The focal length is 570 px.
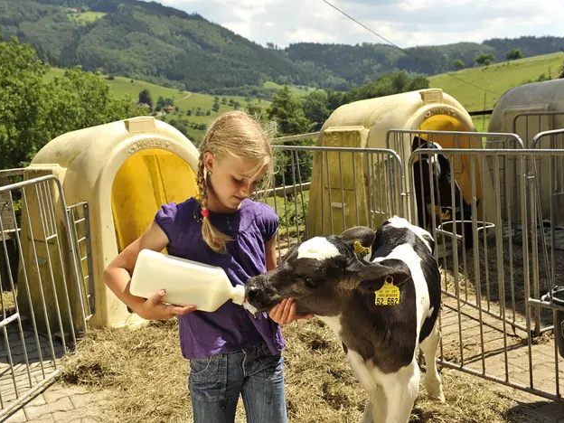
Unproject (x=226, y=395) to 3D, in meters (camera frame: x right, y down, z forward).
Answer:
(-0.21, 0.69, 2.16)

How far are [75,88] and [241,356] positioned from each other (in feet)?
127

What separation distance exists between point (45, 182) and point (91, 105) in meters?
33.0

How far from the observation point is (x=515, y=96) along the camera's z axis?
10385 mm

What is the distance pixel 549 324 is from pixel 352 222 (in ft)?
9.75

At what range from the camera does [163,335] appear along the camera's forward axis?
5.64 metres

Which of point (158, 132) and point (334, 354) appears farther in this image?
point (158, 132)

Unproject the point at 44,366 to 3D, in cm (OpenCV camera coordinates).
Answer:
(-221, 145, 535)

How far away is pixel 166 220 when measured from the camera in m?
2.22

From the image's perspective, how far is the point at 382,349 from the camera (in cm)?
304

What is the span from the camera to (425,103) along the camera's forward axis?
321 inches

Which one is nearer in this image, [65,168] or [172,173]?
[65,168]

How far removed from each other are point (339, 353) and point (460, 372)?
101 centimetres

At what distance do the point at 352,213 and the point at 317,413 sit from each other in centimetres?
419

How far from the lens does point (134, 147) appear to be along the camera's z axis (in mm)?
6193

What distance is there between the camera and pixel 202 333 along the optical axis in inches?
86.5

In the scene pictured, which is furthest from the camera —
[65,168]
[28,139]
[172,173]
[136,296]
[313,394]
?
[28,139]

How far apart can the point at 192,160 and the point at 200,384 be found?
4.82m

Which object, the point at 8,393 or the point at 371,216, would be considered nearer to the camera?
the point at 8,393

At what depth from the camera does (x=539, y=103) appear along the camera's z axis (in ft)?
32.0

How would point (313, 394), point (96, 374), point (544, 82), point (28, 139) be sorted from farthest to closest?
point (28, 139) > point (544, 82) > point (96, 374) > point (313, 394)

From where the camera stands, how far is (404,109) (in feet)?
25.9

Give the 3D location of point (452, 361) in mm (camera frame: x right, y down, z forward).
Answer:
(1422, 1248, 4777)
